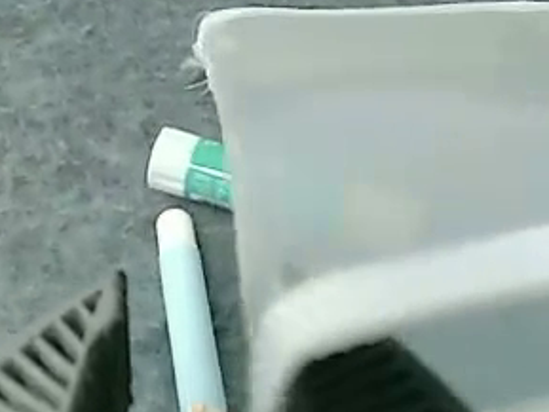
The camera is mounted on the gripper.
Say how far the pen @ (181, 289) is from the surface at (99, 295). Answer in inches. 4.2 in.
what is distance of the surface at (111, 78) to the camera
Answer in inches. 11.1 in.
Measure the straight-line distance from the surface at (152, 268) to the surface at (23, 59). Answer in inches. 3.6 in.
